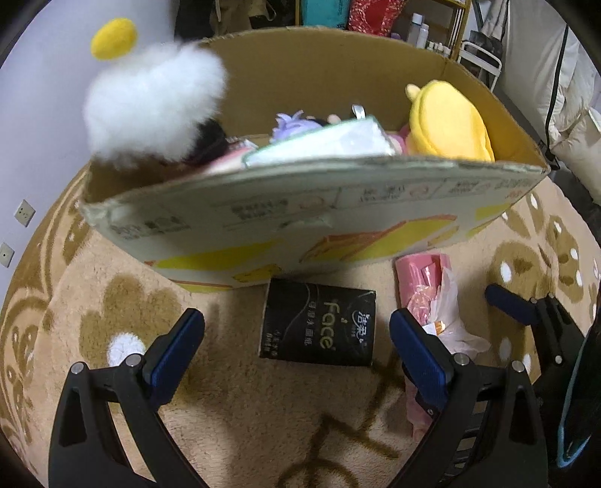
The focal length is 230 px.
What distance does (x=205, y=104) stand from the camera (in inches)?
2.42

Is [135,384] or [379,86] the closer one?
[135,384]

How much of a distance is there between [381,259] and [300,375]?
9.2 centimetres

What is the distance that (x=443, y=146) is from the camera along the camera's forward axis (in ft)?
0.353

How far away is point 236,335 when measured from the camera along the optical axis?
0.133m

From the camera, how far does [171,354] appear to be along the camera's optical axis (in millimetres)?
71

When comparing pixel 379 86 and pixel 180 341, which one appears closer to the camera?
pixel 180 341

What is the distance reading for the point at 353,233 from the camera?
0.095 m

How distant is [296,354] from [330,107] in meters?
0.195

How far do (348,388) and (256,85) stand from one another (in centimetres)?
22.5

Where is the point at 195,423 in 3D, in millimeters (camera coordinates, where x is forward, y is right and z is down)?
(102, -64, 112)

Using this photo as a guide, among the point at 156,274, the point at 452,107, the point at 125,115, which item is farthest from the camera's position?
the point at 156,274

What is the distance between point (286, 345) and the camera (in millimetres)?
114

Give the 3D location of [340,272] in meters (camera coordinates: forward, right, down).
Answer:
(0.155, 0.029, 0.018)

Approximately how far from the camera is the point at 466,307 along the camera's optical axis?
14.4cm

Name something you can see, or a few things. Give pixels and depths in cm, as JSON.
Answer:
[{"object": "cardboard box", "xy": [301, 222], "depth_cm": 7.6}, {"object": "purple-haired doll", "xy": [293, 122], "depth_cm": 13.9}, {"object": "yellow plush", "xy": [447, 120], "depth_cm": 10.6}, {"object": "white fluffy toy", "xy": [150, 109], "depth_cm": 5.0}, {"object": "black tissue pack", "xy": [319, 327], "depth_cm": 11.8}]

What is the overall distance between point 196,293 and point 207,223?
97mm

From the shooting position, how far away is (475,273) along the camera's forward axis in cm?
15.6
